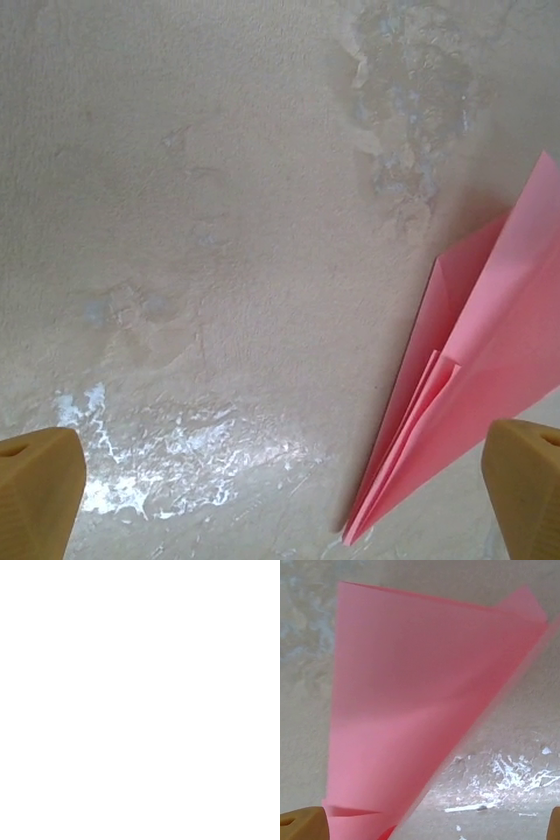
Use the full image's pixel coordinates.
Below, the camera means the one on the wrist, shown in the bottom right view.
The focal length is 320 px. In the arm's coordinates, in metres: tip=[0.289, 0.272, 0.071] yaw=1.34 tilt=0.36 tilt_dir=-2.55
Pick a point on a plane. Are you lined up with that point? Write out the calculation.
Plane: pixel (414, 725)
Spot straight below the gripper: (472, 751)
Error right in the image ≈ -0.028 m
Error up in the image ≈ 0.011 m
Image right, in the arm's axes = (cos(yaw), sin(yaw)) = (cos(1.34), sin(1.34)) = (0.229, 0.973)
Image up, in the arm's axes = (-sin(yaw), cos(yaw)) = (-0.973, 0.229)
Move = error right * image right + error up * image up = -0.028 * (0.229, 0.973) + 0.011 * (-0.973, 0.229) = (-0.017, -0.025) m
Goal = tip + move = (0.289, 0.272) + (-0.017, -0.025) = (0.272, 0.247) m
Distance to move = sqrt((-0.017)^2 + (-0.025)^2) = 0.030 m
Lined up (within 0.02 m)? 0.030 >= 0.02, so no
